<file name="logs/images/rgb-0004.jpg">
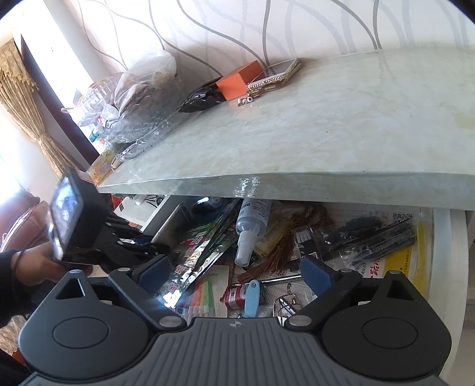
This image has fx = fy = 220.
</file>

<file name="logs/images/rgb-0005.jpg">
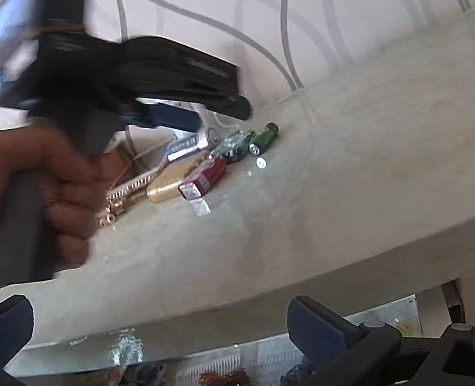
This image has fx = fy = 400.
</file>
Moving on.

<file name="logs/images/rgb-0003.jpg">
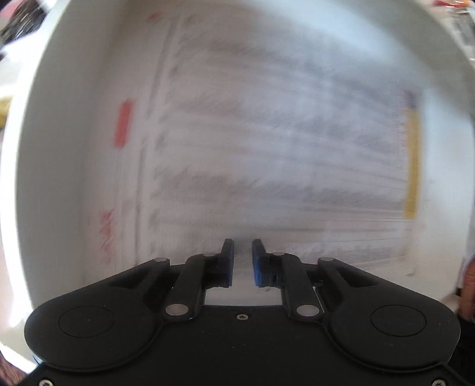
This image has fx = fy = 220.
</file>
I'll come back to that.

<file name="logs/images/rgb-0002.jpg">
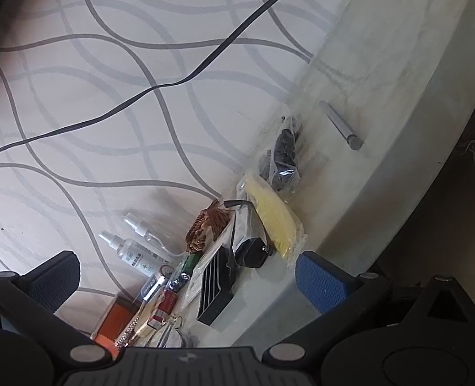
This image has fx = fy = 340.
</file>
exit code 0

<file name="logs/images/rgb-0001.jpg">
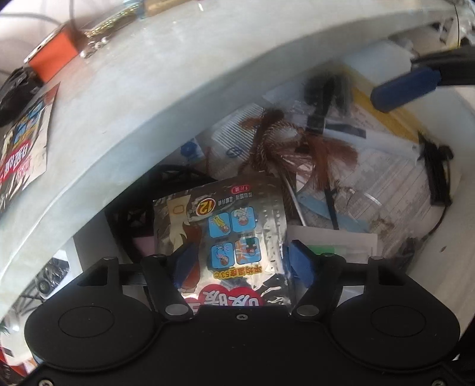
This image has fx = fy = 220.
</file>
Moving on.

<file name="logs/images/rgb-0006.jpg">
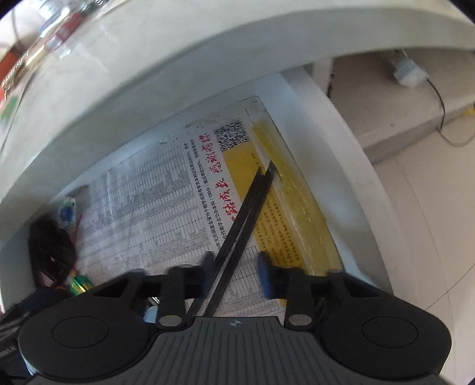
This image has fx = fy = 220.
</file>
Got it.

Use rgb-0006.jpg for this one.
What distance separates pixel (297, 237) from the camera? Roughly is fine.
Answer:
That's 13 cm.
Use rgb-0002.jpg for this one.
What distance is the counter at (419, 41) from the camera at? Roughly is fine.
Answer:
Depth: 17 cm.
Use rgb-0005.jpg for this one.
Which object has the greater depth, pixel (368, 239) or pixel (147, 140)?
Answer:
That would be pixel (147, 140).
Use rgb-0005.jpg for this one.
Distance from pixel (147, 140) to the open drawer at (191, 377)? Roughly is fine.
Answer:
The distance is about 35 cm.
